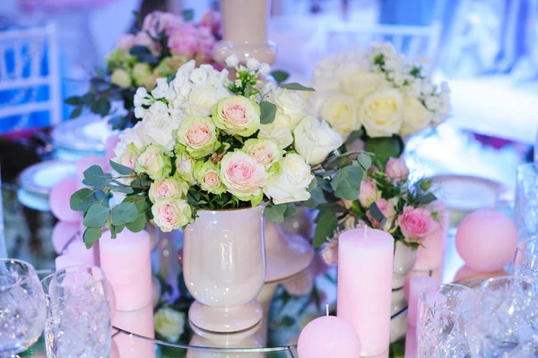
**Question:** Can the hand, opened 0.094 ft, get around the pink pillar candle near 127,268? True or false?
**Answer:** false

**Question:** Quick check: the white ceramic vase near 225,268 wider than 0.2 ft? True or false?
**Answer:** true

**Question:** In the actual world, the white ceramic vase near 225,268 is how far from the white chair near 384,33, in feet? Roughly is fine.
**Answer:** Just about 8 ft.

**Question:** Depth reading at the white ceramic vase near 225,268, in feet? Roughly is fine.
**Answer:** About 5 ft.

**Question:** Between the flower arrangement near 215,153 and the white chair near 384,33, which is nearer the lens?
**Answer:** The flower arrangement, I think.

